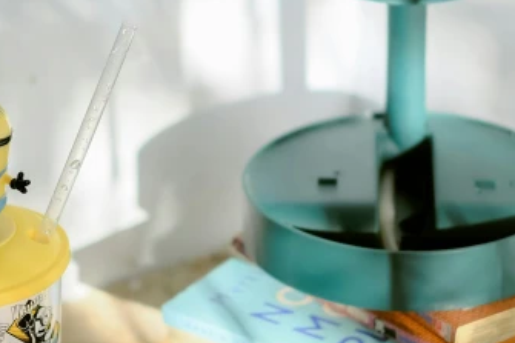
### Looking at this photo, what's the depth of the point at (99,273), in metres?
1.18 m

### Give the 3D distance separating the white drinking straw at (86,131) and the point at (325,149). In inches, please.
7 in

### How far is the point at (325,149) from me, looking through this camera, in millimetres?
1062 mm

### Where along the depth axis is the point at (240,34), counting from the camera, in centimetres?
121 cm

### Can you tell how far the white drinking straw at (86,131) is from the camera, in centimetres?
93 cm

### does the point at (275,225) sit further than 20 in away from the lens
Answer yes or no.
yes

